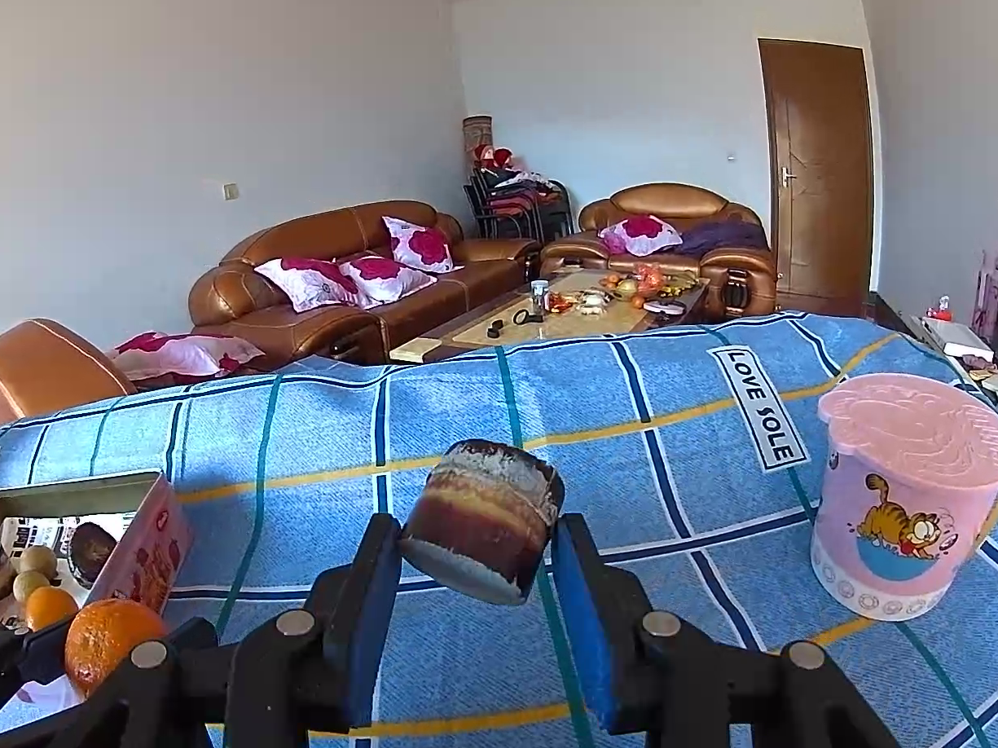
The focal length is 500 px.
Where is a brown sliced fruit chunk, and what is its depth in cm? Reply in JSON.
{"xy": [481, 530], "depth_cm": 10.3}
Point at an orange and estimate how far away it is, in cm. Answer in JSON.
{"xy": [111, 641], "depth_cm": 11.8}
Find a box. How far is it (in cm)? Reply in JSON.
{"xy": [142, 554], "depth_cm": 20.9}
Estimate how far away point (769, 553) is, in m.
0.212
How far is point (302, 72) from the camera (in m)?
2.559
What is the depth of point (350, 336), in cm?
201.3
